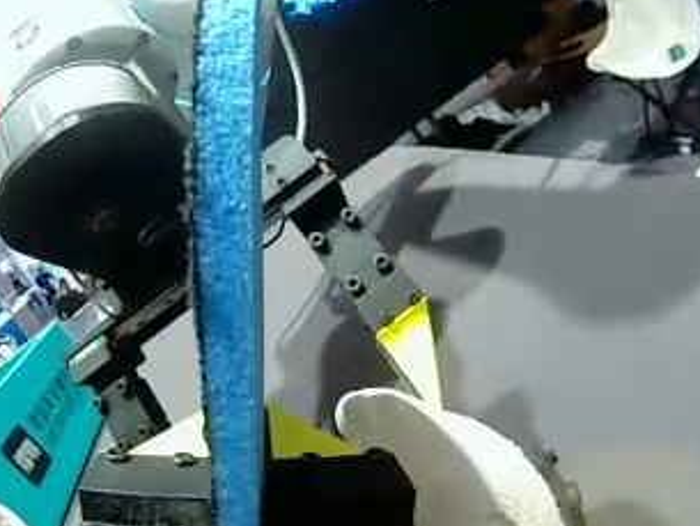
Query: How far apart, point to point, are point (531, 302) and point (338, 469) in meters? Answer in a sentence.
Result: Measured point to point, point (531, 302) and point (338, 469) are 0.25 m apart.
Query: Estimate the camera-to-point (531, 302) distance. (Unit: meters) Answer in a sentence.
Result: Point (531, 302) lies at roughly 0.31 m from the camera.
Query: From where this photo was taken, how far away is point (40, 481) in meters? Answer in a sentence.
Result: The range from the camera to point (40, 481) is 0.39 m.
